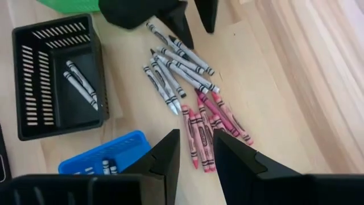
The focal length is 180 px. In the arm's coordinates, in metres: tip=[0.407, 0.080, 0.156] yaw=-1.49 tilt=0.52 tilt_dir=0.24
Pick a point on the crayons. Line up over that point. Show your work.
Crayons: at (174, 82)
Where the gripper would land: (198, 133)
Error right in the image ≈ -0.034 m
Error up in the image ≈ 0.075 m
Image right, in the arm's axes = (cos(yaw), sin(yaw)) = (cos(-1.49), sin(-1.49)) = (0.081, -0.997)
Image up, in the arm's axes = (-sin(yaw), cos(yaw)) = (0.997, 0.081)
Move = error right · image right + error up · image up = -0.034 · (0.081, -0.997) + 0.075 · (0.997, 0.081) = (0.072, 0.040) m
Target = tip + move = (0.407, 0.080) + (0.072, 0.040) = (0.479, 0.120) m
Distance to move = √(0.072² + 0.040²) = 0.082 m
Lined up to begin with (within 0.02 m)? 0.082 ≥ 0.02, so no
